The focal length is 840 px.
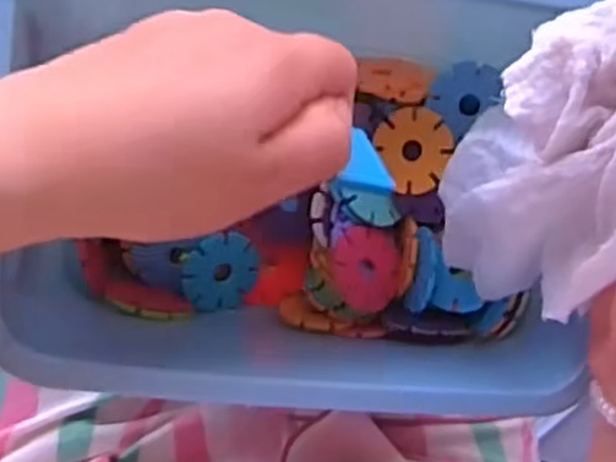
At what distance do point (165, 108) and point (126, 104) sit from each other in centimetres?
1.1

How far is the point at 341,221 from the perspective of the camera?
0.409 meters

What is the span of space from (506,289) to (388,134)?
101mm

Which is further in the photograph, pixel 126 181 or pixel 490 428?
pixel 490 428

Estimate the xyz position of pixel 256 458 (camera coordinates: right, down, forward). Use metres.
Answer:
(-0.026, 0.118, 0.431)

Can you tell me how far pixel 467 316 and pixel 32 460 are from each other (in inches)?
8.90

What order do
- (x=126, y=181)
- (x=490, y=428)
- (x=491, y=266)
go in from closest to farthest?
1. (x=126, y=181)
2. (x=491, y=266)
3. (x=490, y=428)

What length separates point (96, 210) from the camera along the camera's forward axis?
0.244 m

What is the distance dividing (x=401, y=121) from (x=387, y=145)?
1.3 cm

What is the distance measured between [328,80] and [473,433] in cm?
24.1

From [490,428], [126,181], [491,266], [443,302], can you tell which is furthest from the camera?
[490,428]

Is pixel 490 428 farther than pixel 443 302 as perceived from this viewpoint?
Yes

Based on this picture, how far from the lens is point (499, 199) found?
12.26 inches

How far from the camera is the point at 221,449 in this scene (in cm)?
43.4

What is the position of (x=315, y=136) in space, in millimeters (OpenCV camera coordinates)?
(3, -30, 274)

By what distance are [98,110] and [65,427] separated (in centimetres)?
23.4

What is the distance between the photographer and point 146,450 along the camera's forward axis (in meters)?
0.416

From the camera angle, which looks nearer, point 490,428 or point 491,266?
point 491,266

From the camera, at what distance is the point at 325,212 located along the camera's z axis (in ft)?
1.351

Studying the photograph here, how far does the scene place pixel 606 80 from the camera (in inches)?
10.41

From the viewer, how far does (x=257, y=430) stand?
44.4 centimetres

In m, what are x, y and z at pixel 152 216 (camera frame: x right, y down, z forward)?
(-0.045, -0.004, 0.254)

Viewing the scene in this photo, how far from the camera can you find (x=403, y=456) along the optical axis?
44.1 centimetres
